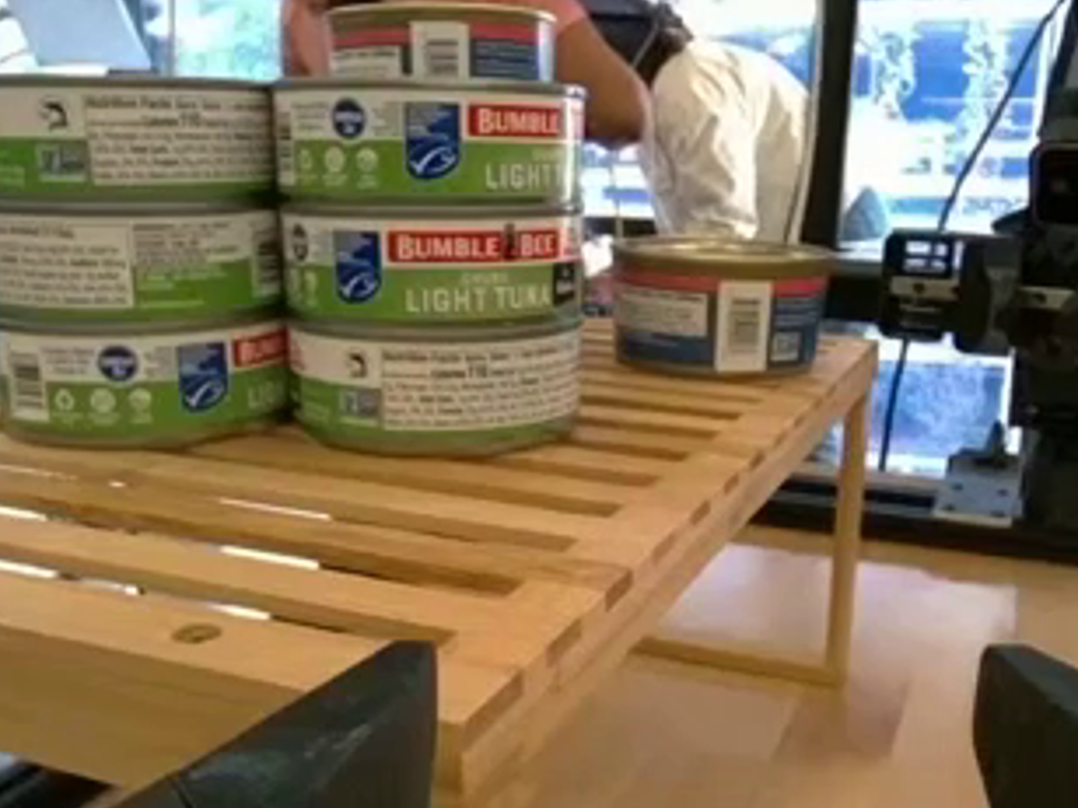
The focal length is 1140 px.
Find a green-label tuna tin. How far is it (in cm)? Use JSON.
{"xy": [383, 141], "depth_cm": 28.0}
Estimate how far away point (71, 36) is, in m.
3.43
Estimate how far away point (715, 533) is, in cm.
28.0
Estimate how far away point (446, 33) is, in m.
0.39
